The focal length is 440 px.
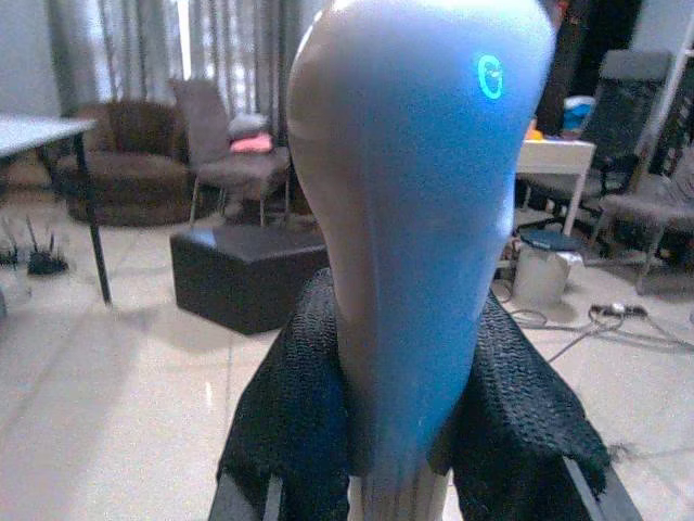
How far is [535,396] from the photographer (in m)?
0.060

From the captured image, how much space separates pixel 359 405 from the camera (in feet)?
0.208

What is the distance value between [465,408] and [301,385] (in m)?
0.025

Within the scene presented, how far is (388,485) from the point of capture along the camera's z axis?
7.1 centimetres

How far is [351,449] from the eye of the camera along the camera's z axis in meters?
0.069

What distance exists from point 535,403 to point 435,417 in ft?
0.045

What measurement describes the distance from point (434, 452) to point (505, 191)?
0.040 m

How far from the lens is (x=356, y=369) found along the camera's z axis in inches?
2.40

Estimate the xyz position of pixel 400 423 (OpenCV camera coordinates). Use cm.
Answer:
(0.7, 2.3, 6.3)

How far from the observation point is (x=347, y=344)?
6.1 cm

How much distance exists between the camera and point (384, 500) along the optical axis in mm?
74

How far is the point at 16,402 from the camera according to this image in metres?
1.079

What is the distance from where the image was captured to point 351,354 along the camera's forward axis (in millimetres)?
60

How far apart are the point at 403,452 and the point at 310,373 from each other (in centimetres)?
1.9

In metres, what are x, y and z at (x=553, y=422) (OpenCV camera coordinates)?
(0.026, 0.021, 0.057)

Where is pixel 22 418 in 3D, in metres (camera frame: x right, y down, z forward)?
(-0.766, 0.368, 1.035)

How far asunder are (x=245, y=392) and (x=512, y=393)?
0.127 ft
